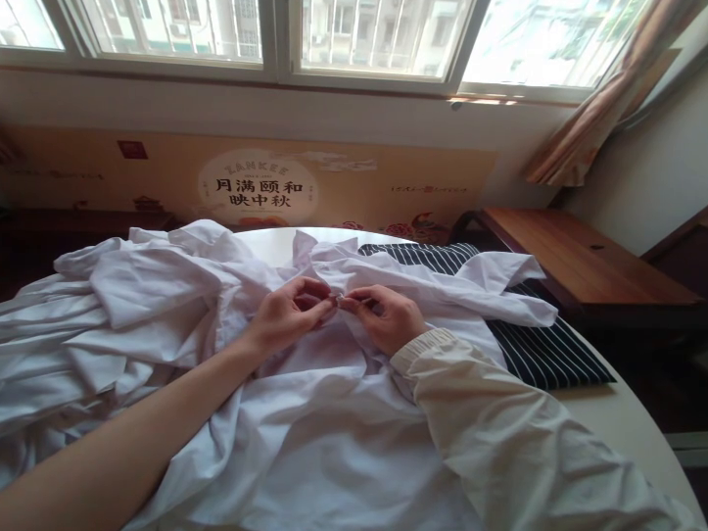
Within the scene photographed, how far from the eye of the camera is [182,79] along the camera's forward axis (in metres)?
1.050

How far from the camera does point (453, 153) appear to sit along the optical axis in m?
1.363

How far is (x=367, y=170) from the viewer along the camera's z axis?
4.459 feet

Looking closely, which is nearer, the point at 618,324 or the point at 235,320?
the point at 235,320

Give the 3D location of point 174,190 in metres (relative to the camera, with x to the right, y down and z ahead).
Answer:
(-0.837, -0.463, 1.362)

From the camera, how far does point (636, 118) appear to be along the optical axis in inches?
48.40

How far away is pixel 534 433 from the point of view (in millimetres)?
297

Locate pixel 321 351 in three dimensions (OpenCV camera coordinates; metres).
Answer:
(-0.044, 0.151, 0.426)

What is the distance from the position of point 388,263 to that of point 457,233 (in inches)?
47.27

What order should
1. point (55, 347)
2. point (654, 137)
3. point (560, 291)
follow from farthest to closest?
point (654, 137) > point (560, 291) > point (55, 347)

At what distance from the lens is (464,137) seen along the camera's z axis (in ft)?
4.287

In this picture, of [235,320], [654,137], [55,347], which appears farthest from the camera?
[654,137]

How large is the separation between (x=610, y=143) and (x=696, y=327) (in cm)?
95.2

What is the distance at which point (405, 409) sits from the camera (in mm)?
353

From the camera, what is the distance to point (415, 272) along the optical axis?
55.4 centimetres

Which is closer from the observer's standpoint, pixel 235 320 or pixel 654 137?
pixel 235 320

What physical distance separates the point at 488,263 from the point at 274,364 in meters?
0.406

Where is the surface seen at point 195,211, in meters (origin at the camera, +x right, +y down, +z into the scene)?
(-0.777, -0.349, 1.448)

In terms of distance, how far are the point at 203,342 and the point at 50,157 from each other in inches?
59.96

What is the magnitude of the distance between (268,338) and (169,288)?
15.5cm

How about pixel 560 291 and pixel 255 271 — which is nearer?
pixel 255 271

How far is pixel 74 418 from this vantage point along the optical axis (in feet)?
0.989

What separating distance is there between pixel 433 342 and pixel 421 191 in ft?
4.205
